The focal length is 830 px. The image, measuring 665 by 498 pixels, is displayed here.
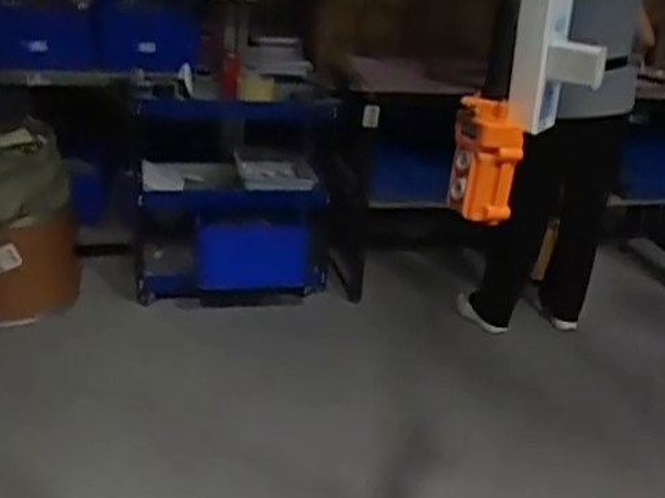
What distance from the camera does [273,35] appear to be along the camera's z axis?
2606mm

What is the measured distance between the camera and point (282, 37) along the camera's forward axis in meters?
2.590

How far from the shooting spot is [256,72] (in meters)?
2.719

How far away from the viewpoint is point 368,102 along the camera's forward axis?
2352 mm

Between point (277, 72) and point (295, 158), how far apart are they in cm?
31.8

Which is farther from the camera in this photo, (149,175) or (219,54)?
(219,54)

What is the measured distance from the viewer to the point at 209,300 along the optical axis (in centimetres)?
258.4

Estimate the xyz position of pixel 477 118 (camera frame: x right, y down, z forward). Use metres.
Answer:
(0.131, -0.118, 0.747)

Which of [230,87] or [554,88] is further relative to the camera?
[230,87]

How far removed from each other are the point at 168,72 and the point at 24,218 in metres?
0.607

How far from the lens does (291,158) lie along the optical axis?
8.335 feet

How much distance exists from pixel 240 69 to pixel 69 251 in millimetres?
800

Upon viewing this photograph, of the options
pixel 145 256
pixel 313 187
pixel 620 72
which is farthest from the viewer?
pixel 145 256

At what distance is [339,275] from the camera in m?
2.645

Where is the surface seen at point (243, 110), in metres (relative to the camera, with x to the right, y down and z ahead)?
(-0.265, -0.410, 2.450)

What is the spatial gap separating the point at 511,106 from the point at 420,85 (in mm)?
1701

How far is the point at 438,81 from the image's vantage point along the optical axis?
240.1 cm

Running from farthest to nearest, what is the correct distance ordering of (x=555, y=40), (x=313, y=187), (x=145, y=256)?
(x=145, y=256)
(x=313, y=187)
(x=555, y=40)

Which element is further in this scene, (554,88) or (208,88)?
(208,88)

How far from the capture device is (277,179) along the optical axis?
8.368ft

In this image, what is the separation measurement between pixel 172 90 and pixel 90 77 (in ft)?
0.778

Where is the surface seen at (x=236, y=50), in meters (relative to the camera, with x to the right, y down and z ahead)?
(-0.315, -0.651, 2.707)

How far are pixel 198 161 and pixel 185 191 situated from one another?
170 millimetres
